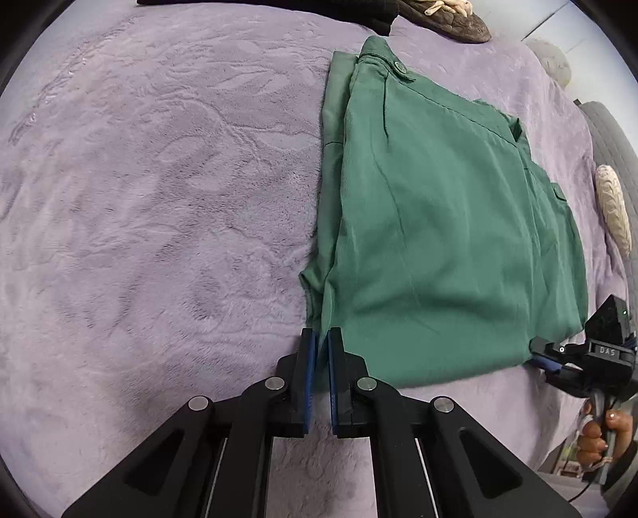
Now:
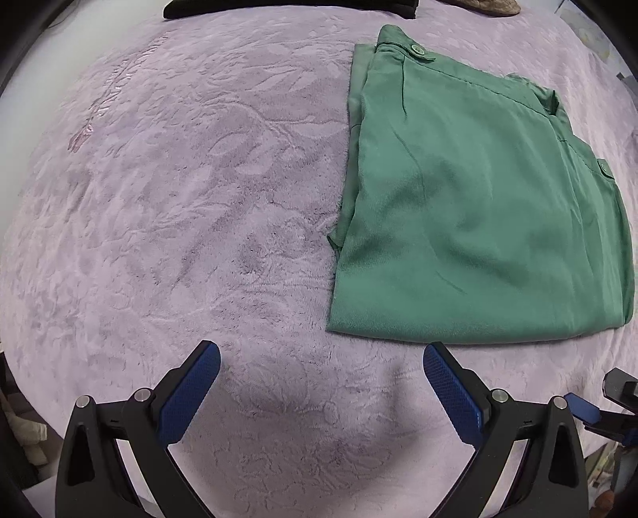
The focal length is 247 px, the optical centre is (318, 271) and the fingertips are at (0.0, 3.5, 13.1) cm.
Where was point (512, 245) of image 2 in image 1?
[485, 281]
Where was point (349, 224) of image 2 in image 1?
[330, 266]
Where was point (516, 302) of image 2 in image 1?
[489, 337]
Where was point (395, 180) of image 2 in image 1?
[376, 211]
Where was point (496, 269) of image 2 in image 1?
[473, 309]
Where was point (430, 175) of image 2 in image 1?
[410, 207]
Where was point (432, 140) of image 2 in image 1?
[412, 169]
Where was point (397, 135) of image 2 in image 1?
[379, 162]
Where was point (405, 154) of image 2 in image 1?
[386, 181]
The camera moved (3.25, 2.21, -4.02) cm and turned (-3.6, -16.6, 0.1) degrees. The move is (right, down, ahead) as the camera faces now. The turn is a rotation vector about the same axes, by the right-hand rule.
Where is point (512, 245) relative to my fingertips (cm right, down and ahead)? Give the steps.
In image 1: (485, 281)
Lens distortion: too large to triangulate
Estimated depth ≈ 21.1 cm
Right of the camera ≈ 21.6 cm
Down from the camera ≈ -2.8 cm
Offset = (right, down, depth) - fingertips = (21.6, -2.8, 21.1) - (0.0, 3.5, 13.1) = (21.6, -6.3, 8.0) cm
If I closed now, would that point be between the fingertips? no
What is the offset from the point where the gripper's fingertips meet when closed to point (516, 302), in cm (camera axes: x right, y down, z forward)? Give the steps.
In image 1: (489, 337)
Lens distortion: noticeable, but triangulation still works here
Corrected for the turn = (489, 337) rotated by (3.6, 16.6, -0.1) degrees = (621, 338)
Shift in x = 621 - 516 = 105 px
Pixels from centre = 621 - 318 = 303 px
Depth = (focal length * move right - pixels from centre * move ahead) / shift = (247 * 3.25 - 303 * (-4.02)) / 105 = (802.75 - (-1218.06)) / 105 = 2020.81 / 105 = 19.2 cm
Right of the camera ≈ 20.3 cm
Down from the camera ≈ 3.2 cm
Offset = (right, down, depth) - fingertips = (20.3, 3.2, 19.2) - (0.0, 3.5, 13.1) = (20.3, -0.3, 6.1) cm
If I closed now, would that point be between the fingertips? no
